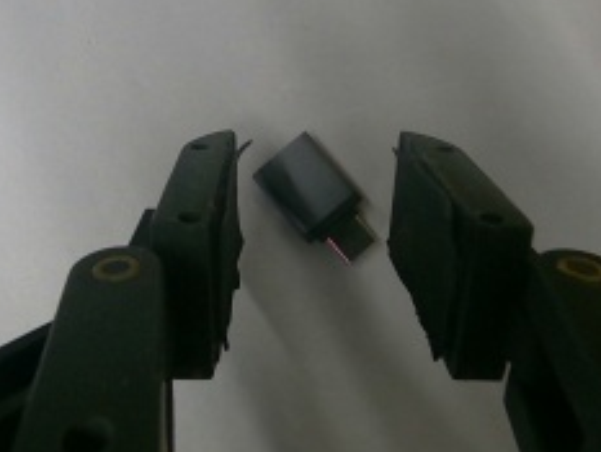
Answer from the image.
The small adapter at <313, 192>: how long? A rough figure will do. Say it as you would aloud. Twenty-six millimetres.
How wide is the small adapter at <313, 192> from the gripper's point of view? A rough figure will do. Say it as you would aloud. Fourteen millimetres.
